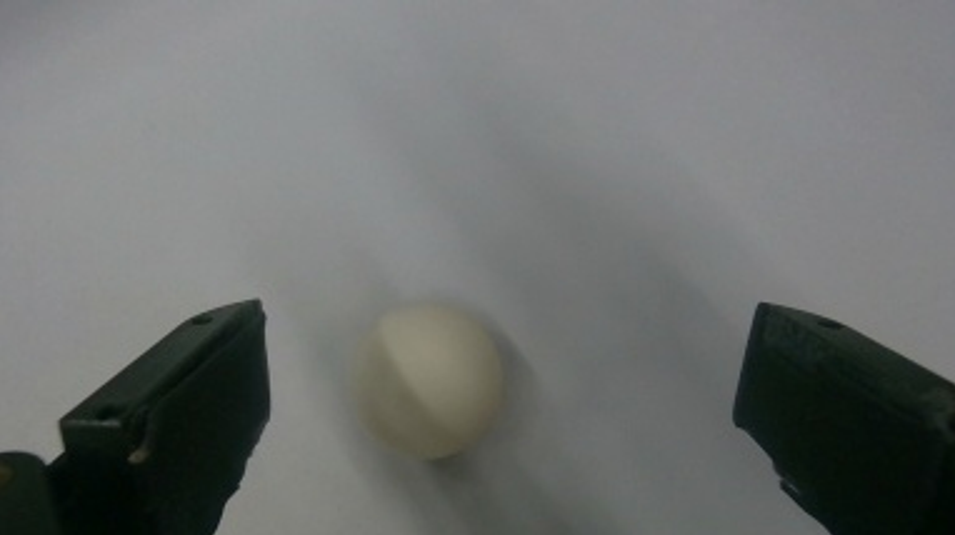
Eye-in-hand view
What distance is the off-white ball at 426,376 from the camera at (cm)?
12.5 centimetres.

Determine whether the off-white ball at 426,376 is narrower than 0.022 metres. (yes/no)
No.

